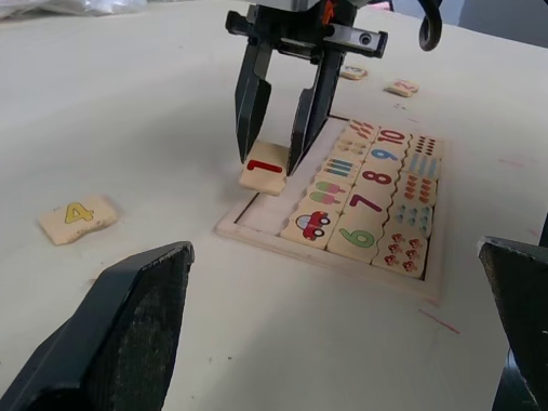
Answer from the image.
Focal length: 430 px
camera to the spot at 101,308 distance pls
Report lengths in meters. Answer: 0.068 meters
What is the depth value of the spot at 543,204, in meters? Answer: 0.306 meters
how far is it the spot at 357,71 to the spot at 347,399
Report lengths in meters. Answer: 0.417 meters
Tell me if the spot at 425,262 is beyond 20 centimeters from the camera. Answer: yes
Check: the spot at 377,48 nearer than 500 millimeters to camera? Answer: yes
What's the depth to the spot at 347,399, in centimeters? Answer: 17.5 centimeters
